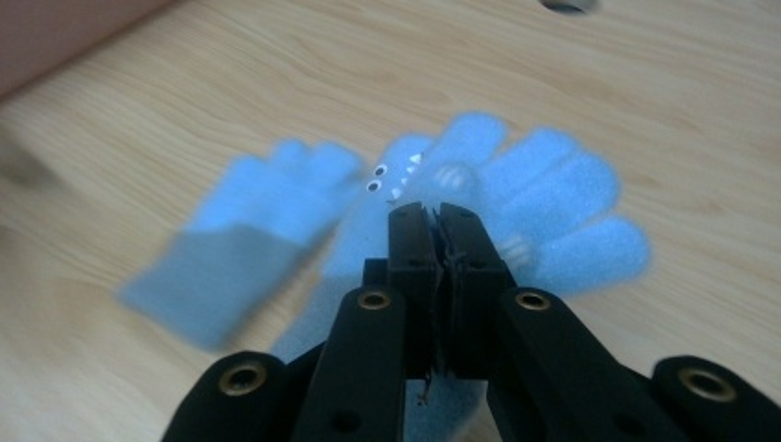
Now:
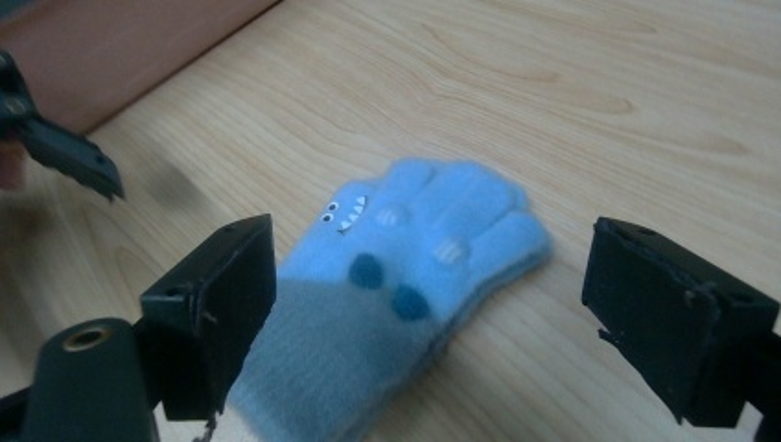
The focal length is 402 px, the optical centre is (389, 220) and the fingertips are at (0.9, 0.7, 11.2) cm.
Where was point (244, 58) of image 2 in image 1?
[129, 60]
